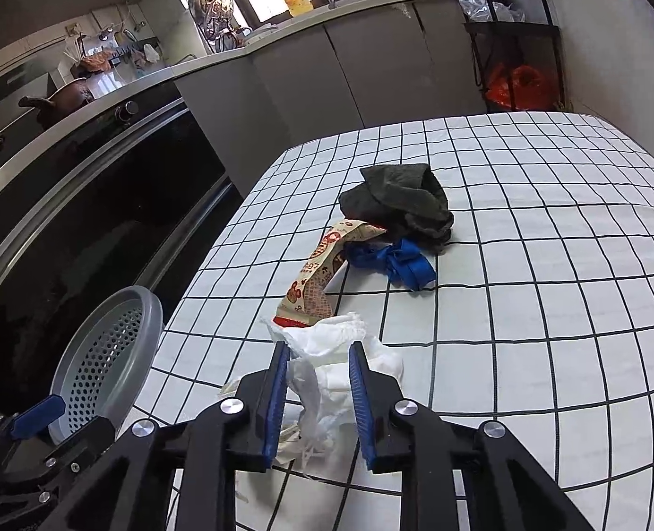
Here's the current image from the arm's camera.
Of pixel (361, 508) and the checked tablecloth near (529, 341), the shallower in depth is pixel (361, 508).
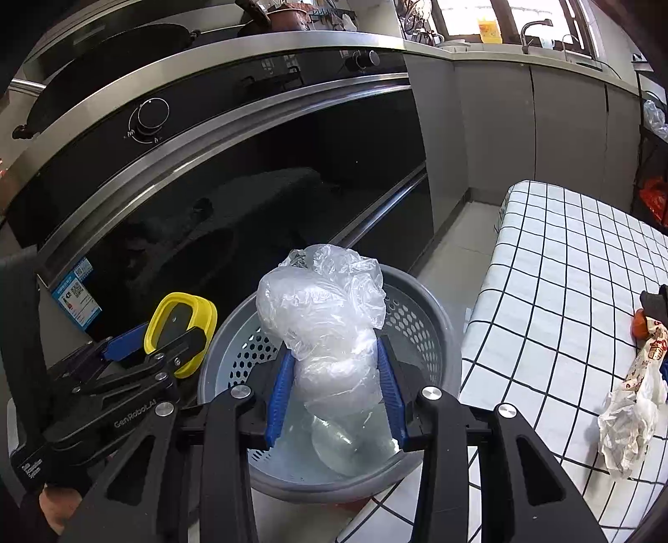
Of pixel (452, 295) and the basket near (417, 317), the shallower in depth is the basket near (417, 317).
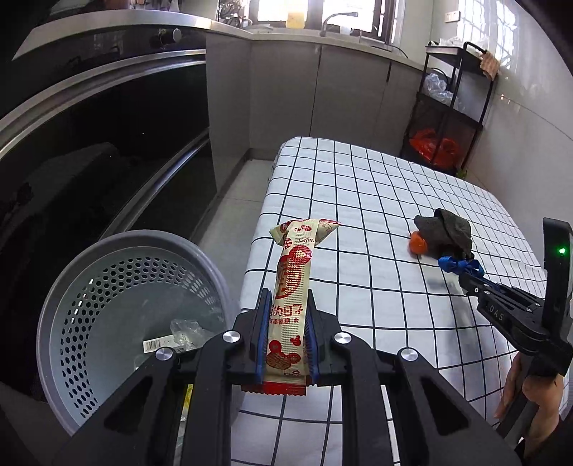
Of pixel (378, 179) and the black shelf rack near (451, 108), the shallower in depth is pixel (378, 179).
